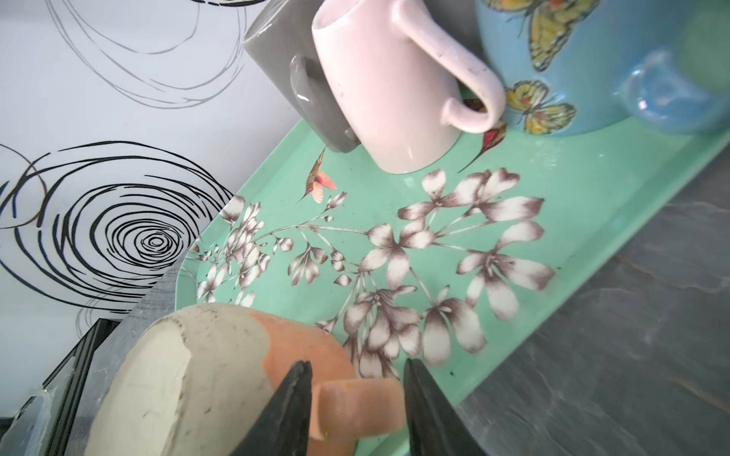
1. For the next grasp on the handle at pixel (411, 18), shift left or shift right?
Right
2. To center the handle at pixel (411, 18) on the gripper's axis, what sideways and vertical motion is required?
3.0 cm right, 11.8 cm up
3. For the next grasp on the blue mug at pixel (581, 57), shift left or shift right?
Right
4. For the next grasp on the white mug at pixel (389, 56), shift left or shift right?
Right
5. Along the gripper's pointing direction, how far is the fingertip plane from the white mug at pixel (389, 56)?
9.9 cm
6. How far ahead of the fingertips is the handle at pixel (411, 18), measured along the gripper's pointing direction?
9.6 cm
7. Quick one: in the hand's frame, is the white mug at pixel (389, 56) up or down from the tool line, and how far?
10.3 cm up
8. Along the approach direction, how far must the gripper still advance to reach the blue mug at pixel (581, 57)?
6.6 cm
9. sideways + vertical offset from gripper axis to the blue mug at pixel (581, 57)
9.9 cm right, 9.9 cm up
